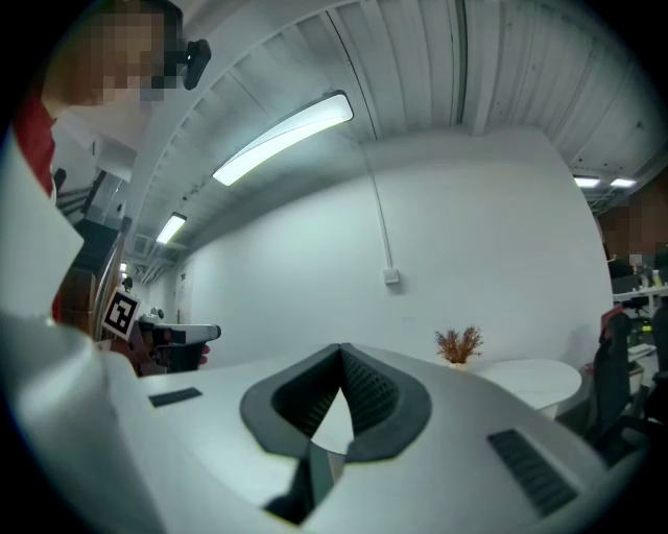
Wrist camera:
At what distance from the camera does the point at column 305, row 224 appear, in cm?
about 131.2 centimetres
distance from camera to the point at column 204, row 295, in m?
about 1.823 metres
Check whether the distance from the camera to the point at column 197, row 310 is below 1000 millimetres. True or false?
false
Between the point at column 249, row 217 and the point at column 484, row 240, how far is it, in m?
about 2.210 metres
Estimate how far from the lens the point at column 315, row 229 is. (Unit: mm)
about 1257 millimetres
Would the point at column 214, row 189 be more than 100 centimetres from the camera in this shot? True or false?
true
